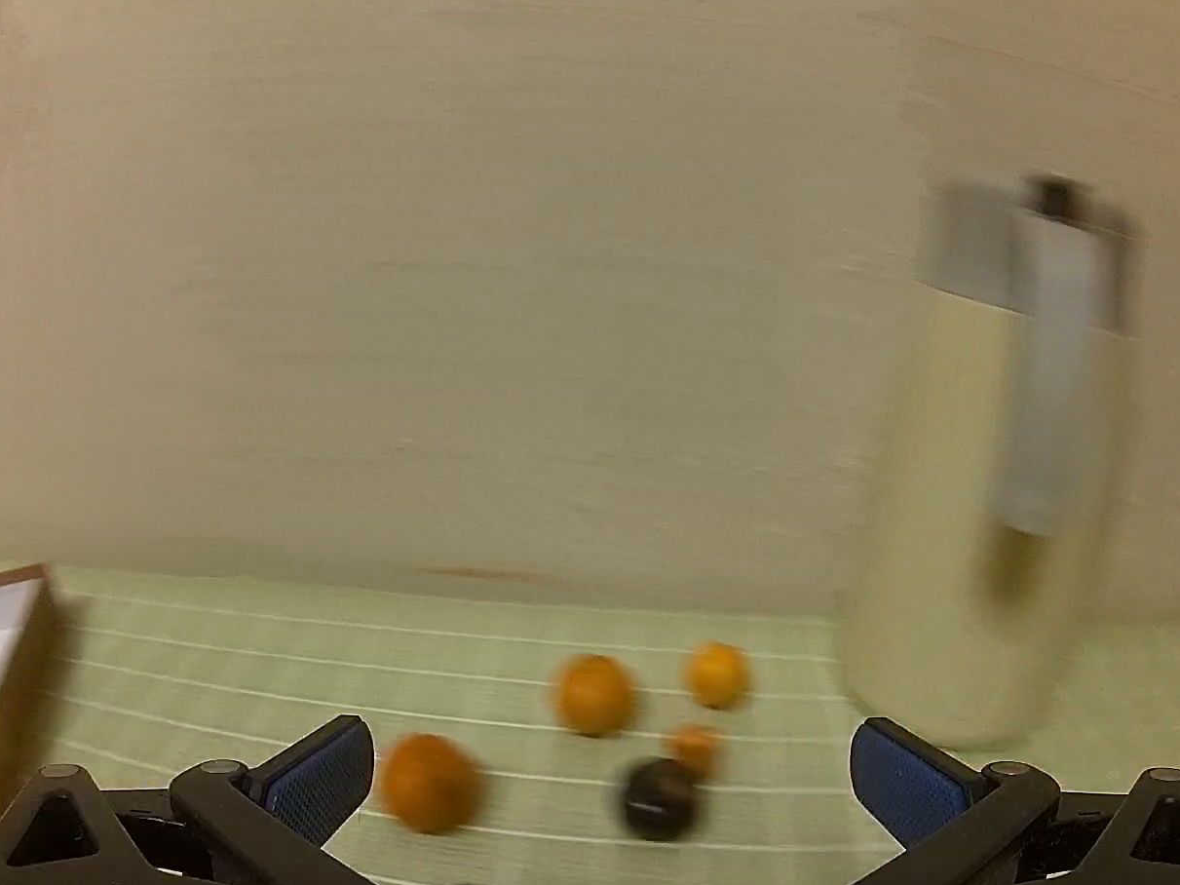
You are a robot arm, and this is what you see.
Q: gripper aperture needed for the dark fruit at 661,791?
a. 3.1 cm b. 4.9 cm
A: a
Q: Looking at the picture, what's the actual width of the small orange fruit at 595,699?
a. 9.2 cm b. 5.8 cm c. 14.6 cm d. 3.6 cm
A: d
